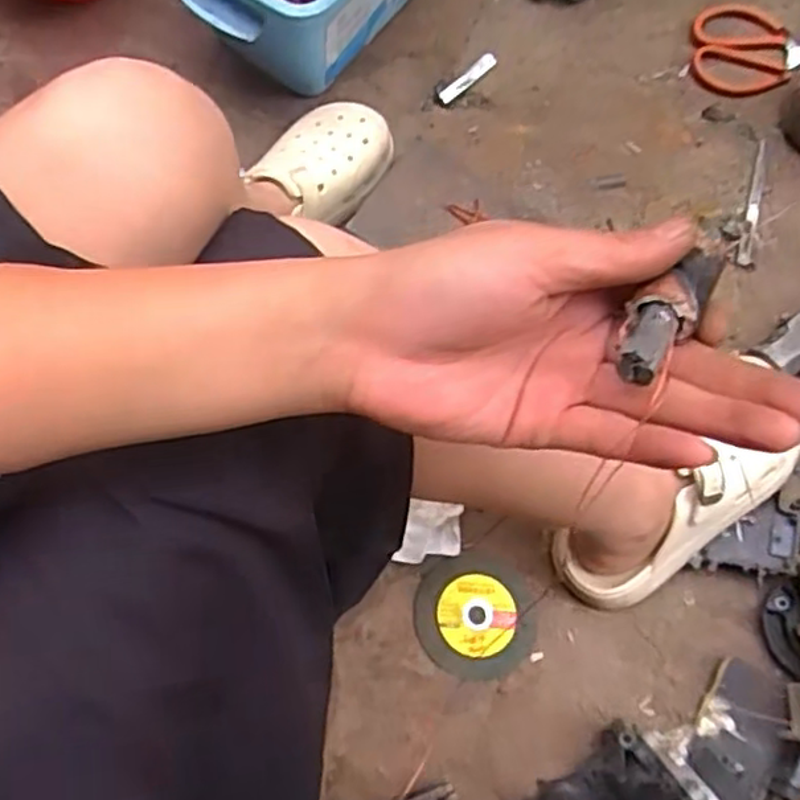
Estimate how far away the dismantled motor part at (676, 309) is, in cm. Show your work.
Endpoints: (720, 252), (617, 373)
Physical span ~ 5.3 cm
Apparent span = sqrt((720 - 617)**2 + (373 - 252)**2) = 159 px
Focal length ~ 820 px
Distance from the camera = focal length * physical span / apparent span = 820 * 5.3 / 159 = 27.3 cm
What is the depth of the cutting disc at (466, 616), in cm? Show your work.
Endpoints: (473, 552), (473, 680)
Physical span ~ 11.0 cm
Apparent span = 680 - 552 = 128 px
Distance from the camera = focal length * physical span / apparent span = 820 * 11.0 / 128 = 70.5 cm
